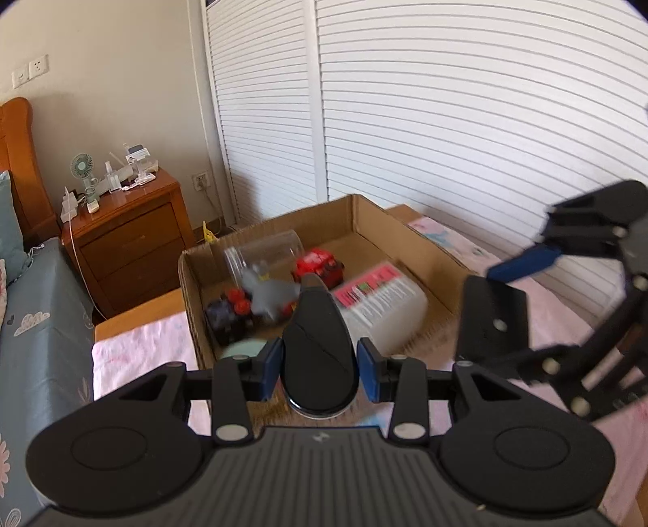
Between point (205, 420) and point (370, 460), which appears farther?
point (205, 420)

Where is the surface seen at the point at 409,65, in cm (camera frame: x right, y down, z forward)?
(17.1, -39.3, 46.0)

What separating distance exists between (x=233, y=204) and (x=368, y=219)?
50.39 inches

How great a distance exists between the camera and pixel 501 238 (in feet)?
1.64

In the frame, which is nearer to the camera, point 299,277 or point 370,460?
point 370,460

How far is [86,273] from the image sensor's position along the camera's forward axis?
0.82 m

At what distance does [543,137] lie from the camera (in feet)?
1.13

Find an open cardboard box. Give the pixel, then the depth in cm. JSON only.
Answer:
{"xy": [367, 221], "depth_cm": 41.1}

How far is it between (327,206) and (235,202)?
1.23 meters

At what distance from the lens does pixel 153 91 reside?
3.316 feet

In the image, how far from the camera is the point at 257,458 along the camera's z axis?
0.168 ft

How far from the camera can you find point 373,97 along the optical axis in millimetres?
566

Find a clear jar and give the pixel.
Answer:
(263, 253)

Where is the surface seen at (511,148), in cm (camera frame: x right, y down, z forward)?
(32.2, -20.7, 40.2)

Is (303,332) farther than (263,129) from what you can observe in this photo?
No

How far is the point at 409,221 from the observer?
488 millimetres

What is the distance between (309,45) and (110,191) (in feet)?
3.00

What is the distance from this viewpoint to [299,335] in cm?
15.3

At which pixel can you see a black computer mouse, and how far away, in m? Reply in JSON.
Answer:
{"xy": [318, 349], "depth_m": 0.148}

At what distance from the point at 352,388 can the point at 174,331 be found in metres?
0.28
